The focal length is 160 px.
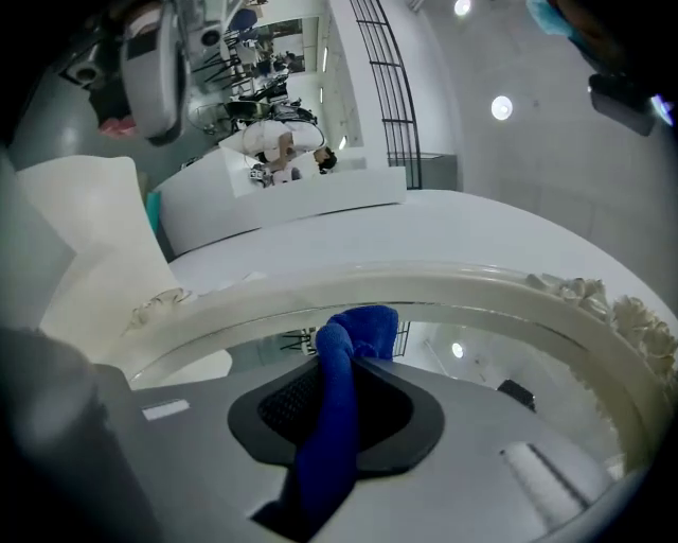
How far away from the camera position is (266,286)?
0.193 metres

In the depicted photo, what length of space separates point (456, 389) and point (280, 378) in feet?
0.266

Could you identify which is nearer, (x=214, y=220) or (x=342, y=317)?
(x=342, y=317)

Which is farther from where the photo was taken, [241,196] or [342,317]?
[241,196]

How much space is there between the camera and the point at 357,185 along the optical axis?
0.957m

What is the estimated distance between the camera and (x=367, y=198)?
100.5cm

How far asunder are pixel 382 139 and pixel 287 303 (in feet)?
12.233

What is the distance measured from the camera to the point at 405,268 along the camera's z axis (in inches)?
6.76

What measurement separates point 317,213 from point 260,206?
390mm

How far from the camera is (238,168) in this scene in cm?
94.0

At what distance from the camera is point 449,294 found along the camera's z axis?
14.6 centimetres

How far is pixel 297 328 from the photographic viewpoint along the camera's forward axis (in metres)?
0.200

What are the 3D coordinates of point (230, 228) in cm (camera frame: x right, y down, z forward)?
(-77.7, -32.9, 100.0)

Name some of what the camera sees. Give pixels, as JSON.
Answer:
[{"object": "cloth", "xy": [337, 424]}]

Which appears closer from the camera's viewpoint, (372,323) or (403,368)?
(403,368)

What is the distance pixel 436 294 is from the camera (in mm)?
153

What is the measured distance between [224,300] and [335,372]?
0.176m

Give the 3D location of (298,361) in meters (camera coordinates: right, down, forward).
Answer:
(-0.026, 0.055, 0.093)
